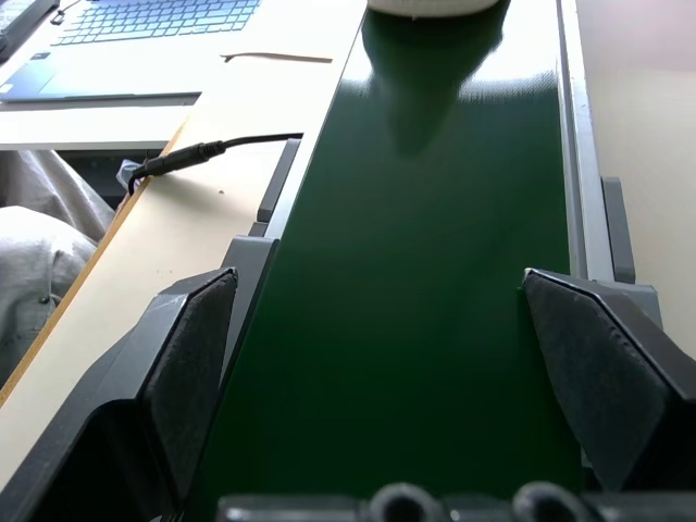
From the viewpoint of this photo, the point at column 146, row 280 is 20.6 cm away.
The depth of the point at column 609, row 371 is 7.0 cm.
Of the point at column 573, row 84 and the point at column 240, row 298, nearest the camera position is the point at column 240, row 298.
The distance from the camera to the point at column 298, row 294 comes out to 11.4 cm.
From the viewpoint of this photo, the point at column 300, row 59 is 28.5 cm away.
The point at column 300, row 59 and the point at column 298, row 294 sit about 22.4 cm from each other.
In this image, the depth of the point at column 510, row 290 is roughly 10.7 cm.
